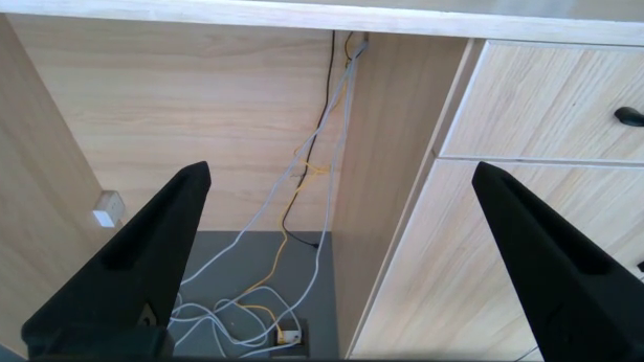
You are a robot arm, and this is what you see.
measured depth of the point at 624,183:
461mm
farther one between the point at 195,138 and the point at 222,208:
the point at 222,208
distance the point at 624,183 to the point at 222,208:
977mm
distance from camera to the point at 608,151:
412mm
